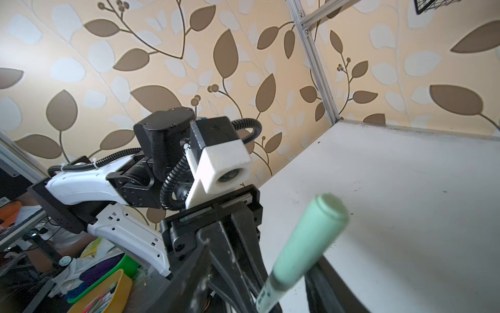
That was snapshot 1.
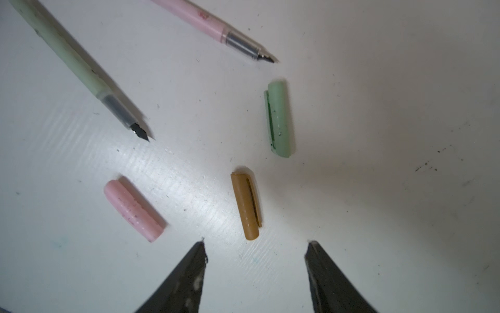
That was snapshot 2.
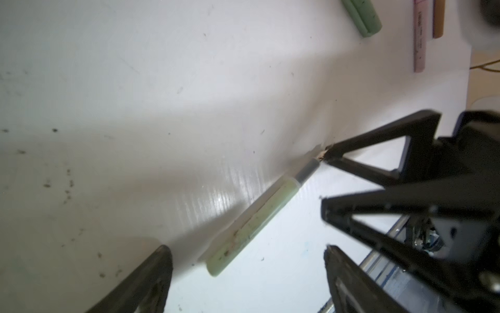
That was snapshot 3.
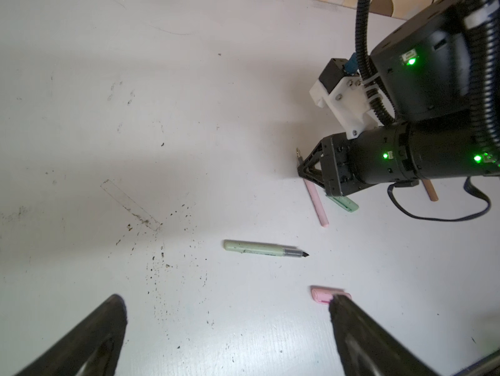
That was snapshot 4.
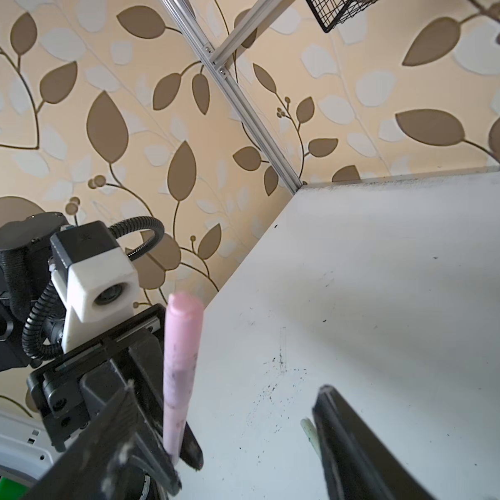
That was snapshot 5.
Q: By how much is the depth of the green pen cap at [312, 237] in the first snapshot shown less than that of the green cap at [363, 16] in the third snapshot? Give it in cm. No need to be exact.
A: 10
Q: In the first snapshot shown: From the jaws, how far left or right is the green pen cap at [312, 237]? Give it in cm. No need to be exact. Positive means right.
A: +2
